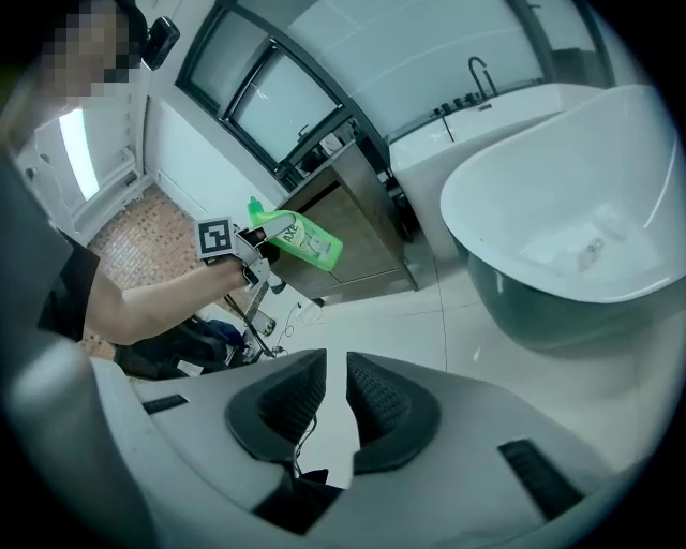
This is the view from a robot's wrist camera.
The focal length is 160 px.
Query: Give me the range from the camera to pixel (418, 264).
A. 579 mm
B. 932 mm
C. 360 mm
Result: B.
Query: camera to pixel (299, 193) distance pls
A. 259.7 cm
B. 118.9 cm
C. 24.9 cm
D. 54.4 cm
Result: D.
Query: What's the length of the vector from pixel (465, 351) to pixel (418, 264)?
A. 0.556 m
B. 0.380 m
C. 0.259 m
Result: A.
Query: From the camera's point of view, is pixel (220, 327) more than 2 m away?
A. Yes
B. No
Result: B.
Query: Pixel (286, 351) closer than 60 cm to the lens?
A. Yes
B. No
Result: B.
